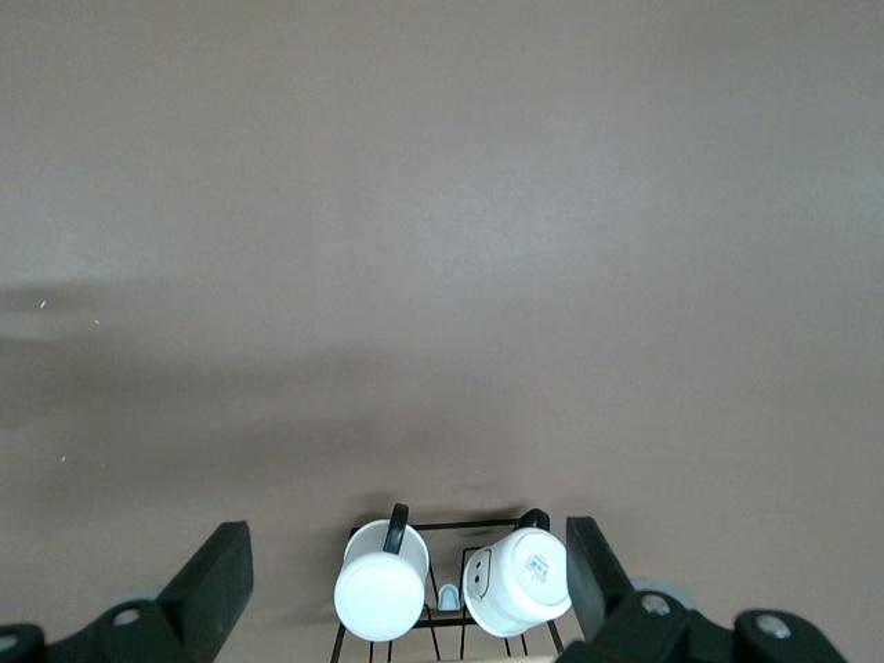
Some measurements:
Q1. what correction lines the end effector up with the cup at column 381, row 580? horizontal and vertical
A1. 0.046 m to the left, 0.213 m down

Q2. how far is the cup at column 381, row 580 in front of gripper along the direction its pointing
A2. 0.319 m

